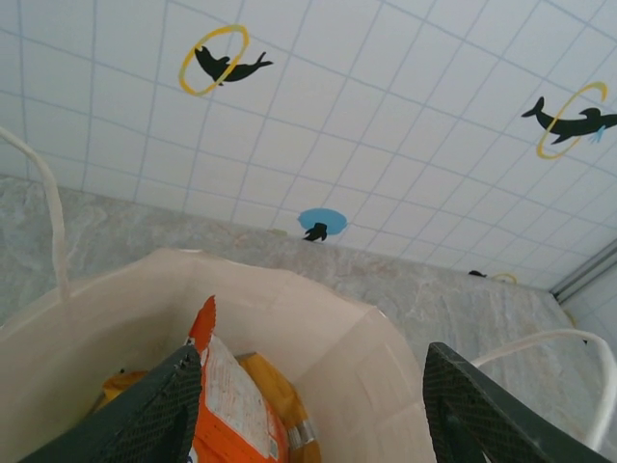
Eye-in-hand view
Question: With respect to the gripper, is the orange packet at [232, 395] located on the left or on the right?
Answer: left

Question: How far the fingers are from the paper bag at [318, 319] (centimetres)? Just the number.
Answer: 16

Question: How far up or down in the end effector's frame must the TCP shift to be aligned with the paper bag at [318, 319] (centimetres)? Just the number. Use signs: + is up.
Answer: -9

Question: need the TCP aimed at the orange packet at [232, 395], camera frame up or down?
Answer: down

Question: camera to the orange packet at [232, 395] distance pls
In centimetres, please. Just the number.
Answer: 22

